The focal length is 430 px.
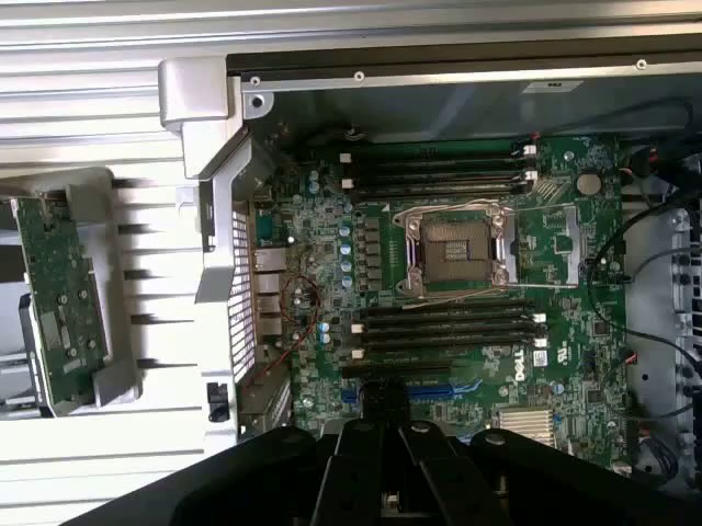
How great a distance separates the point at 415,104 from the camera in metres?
0.26

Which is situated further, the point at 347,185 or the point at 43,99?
the point at 43,99

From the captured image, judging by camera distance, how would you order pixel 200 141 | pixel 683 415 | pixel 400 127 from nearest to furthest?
pixel 200 141
pixel 400 127
pixel 683 415

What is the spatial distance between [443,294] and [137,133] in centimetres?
29.6

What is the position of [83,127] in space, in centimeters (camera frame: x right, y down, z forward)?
(-23.2, -12.2, 37.2)

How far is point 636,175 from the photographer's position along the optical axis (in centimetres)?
34.7

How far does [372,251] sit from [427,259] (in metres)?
0.05

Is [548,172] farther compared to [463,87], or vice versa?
[548,172]

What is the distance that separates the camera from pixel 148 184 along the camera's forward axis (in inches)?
14.71

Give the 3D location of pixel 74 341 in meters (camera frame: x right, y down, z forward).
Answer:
(-0.208, 0.056, 0.323)

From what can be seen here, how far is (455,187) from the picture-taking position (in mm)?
355

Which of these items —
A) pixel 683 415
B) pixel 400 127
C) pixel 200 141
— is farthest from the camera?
pixel 683 415

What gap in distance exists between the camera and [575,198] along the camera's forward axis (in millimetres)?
358

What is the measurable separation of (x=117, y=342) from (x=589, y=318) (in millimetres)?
400

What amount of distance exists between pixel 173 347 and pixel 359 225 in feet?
0.64

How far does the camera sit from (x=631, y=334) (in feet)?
1.18

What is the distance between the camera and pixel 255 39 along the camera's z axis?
366mm

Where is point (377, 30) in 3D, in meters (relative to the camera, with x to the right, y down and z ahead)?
(0.023, -0.202, 0.364)

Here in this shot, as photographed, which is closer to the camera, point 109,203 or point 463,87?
point 463,87

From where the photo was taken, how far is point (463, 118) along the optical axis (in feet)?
0.99

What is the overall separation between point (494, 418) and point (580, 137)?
0.25 meters

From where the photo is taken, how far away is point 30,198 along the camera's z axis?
11.73 inches

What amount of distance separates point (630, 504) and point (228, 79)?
0.22 metres
